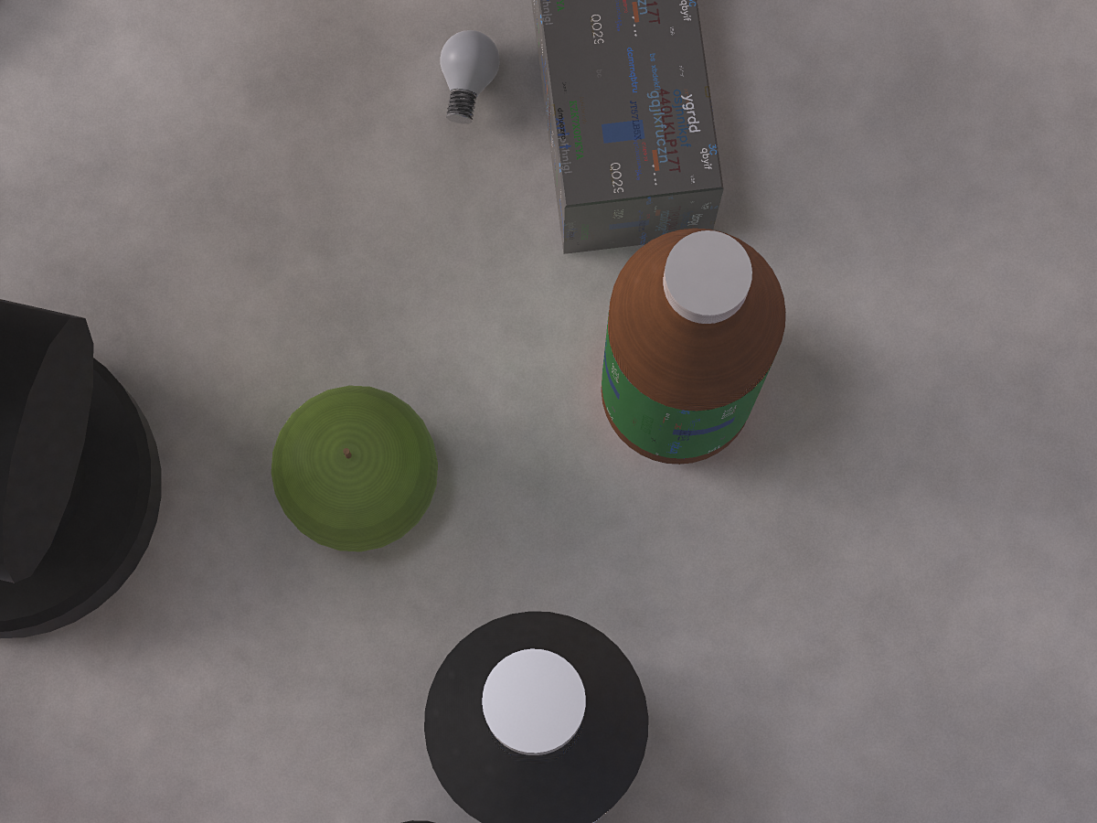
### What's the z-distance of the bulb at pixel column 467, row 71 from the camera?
Roughly 1004 mm.

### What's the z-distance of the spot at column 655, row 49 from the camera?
Roughly 951 mm.

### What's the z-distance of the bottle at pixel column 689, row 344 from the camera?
Roughly 831 mm.

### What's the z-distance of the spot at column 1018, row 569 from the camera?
Roughly 986 mm.

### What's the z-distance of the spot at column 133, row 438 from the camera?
Roughly 962 mm.

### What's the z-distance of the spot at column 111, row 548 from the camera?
Roughly 953 mm.

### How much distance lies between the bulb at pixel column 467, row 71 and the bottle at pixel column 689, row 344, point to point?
About 228 mm, straight-line.

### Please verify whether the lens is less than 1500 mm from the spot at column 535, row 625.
yes

